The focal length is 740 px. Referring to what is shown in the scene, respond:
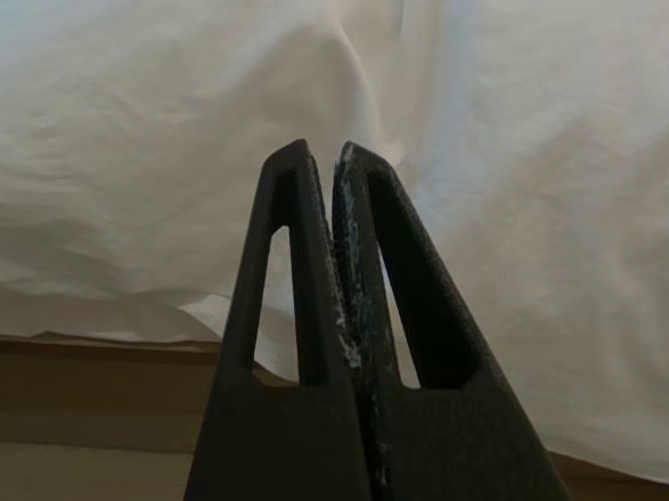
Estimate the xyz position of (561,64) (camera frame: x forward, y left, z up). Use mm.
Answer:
(329, -100, 83)

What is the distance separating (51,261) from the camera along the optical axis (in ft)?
1.231

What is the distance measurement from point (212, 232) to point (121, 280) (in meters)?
0.066

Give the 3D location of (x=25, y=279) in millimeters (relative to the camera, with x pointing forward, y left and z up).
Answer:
(392, 170, -16)

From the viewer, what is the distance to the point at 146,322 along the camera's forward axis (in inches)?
18.77

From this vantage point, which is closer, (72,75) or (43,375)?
(72,75)

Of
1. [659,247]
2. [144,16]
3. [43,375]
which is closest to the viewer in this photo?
[144,16]

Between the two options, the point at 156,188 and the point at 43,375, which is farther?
the point at 43,375

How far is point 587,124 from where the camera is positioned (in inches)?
13.14

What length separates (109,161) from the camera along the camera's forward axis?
33.3 cm

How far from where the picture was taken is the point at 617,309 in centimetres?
36.6

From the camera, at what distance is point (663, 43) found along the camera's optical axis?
0.337 metres

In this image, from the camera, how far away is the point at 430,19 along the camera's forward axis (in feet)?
1.096

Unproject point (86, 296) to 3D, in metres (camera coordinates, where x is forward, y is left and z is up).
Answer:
(0.416, 0.144, -0.026)

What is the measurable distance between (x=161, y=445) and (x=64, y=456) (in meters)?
0.106

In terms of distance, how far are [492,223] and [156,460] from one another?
0.567 m

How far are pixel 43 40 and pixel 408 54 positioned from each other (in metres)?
0.167

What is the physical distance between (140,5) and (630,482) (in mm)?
680

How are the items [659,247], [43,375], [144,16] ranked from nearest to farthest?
[144,16], [659,247], [43,375]

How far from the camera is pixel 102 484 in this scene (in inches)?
29.95

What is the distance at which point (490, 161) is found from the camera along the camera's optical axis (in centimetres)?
33.4

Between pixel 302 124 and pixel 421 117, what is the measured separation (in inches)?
2.17

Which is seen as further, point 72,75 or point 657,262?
point 657,262
